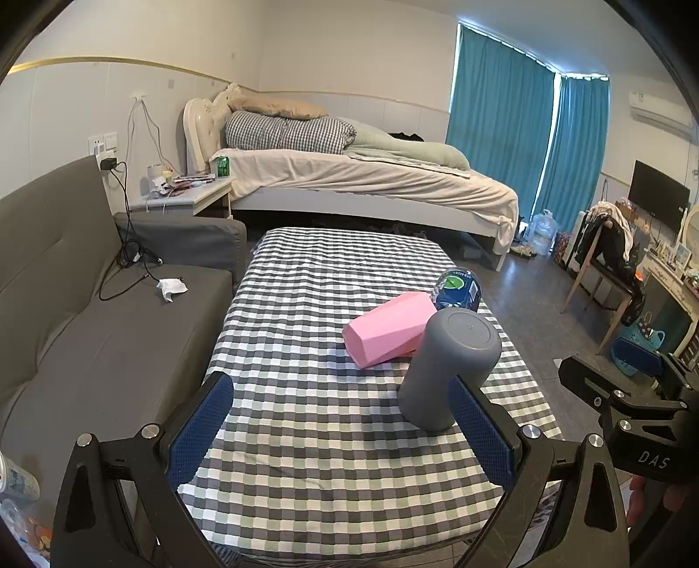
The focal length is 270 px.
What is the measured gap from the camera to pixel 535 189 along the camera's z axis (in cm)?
272.0

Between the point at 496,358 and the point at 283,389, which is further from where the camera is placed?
the point at 283,389

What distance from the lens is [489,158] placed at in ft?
8.48

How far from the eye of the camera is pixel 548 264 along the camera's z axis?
81.80 inches

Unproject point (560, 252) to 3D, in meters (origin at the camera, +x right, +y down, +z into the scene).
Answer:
(2.309, -0.492, 2.081)

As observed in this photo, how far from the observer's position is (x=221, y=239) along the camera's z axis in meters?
0.78

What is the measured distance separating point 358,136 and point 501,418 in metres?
2.10

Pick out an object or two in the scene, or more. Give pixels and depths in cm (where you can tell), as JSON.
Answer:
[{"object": "checkered tablecloth", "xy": [332, 280], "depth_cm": 42.2}, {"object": "grey cup", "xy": [446, 367], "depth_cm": 18.5}, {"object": "grey sofa", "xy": [88, 306]}, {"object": "bed", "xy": [371, 179], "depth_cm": 141.1}, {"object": "pink block", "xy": [389, 328], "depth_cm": 26.8}]

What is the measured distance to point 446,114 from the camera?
2.32 meters

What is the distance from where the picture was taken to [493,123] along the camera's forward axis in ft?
7.65

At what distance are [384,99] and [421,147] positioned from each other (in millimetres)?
1092

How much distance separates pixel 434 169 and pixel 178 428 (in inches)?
69.74

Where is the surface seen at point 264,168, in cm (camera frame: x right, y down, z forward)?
(-43.2, -75.2, 137.6)

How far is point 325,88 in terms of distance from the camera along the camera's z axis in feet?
7.21

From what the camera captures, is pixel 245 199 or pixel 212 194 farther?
pixel 245 199

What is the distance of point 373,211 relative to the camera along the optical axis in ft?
4.91

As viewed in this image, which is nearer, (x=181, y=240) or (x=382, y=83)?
(x=181, y=240)

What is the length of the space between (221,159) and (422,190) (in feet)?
3.74
